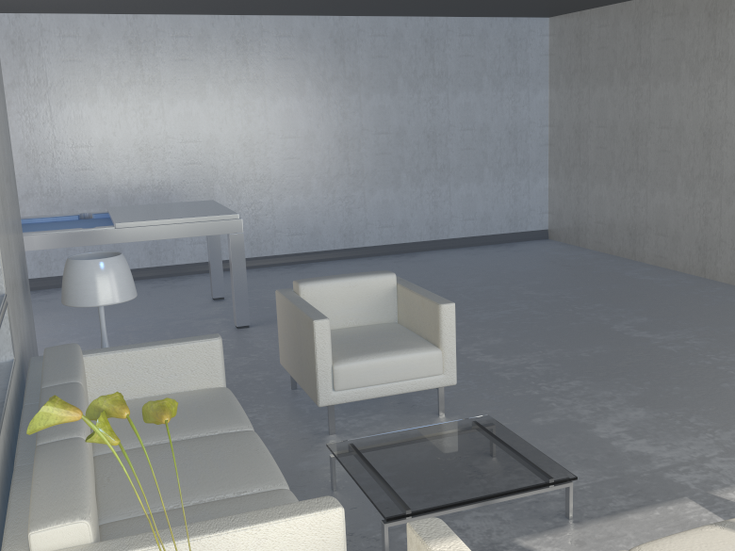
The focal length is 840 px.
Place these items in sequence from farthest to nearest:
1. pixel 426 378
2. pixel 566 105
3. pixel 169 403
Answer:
1. pixel 566 105
2. pixel 426 378
3. pixel 169 403

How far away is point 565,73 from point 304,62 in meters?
2.86

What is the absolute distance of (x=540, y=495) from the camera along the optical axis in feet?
11.1

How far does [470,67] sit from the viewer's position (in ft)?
29.8

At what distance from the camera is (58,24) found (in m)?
7.70

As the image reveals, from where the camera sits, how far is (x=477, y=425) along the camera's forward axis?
12.0 feet

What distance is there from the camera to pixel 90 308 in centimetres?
715

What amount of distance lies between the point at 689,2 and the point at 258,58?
159 inches

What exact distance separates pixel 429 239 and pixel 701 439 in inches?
221

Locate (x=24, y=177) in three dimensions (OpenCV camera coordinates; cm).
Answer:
(-315, -90, 782)

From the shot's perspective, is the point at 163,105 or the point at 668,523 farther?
the point at 163,105

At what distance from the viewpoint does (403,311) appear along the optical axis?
4.69 meters

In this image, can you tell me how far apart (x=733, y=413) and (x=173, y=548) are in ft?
10.4

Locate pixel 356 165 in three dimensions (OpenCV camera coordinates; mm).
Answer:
(-112, -1163, 8845)

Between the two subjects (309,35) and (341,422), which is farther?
(309,35)

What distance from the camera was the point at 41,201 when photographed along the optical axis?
7.90 m

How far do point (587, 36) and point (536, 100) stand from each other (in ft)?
3.29

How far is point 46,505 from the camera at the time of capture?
2.07 meters

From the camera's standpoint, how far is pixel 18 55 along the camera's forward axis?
25.0ft

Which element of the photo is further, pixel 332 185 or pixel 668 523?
pixel 332 185

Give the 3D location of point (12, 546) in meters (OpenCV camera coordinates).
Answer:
(-0.84, 0.64, 2.00)

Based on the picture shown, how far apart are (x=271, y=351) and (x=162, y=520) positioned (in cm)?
310

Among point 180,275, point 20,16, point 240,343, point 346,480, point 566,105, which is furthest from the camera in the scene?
point 566,105
